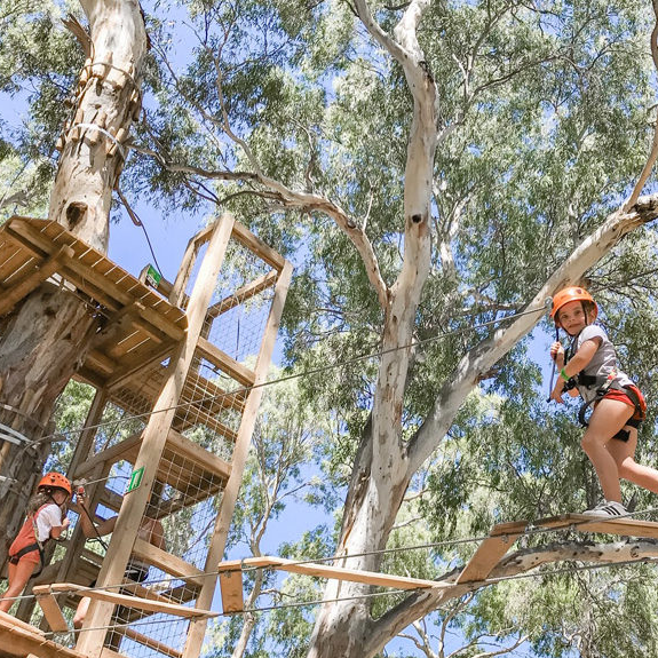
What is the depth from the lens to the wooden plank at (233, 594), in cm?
501.6
